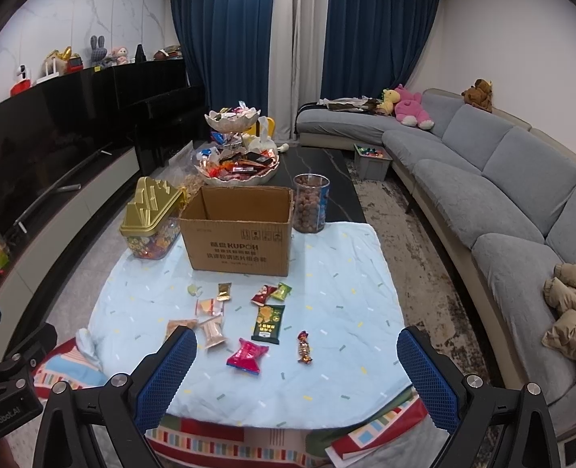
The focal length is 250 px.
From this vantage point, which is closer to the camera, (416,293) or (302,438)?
(302,438)

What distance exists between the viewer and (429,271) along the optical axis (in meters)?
1.11

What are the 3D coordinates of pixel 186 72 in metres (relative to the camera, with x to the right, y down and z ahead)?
(-1.234, -1.972, 2.356)

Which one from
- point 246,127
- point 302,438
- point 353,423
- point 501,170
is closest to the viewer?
point 353,423

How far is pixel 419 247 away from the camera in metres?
1.27

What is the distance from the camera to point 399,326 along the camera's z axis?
44.6 cm

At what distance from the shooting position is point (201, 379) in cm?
36.1

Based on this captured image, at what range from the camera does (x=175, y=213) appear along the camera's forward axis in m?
0.66

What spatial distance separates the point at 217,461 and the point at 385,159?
6.560ft

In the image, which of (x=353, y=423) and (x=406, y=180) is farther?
(x=406, y=180)

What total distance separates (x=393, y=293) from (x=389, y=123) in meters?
1.96

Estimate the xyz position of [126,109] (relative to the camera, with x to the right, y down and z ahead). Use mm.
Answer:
(-1255, -996, 1461)

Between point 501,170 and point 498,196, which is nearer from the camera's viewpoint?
point 498,196

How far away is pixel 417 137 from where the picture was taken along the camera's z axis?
170.1 cm

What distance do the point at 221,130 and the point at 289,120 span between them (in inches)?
80.89

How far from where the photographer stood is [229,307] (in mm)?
490

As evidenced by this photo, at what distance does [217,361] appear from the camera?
391 millimetres

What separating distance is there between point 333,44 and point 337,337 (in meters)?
2.86

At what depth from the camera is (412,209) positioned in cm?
156.5

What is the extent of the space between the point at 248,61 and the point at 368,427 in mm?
2938

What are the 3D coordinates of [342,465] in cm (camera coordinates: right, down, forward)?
(7.3, 31.9, 22.5)

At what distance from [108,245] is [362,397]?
62.30 inches

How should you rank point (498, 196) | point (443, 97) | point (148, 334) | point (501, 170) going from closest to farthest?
point (148, 334), point (498, 196), point (501, 170), point (443, 97)
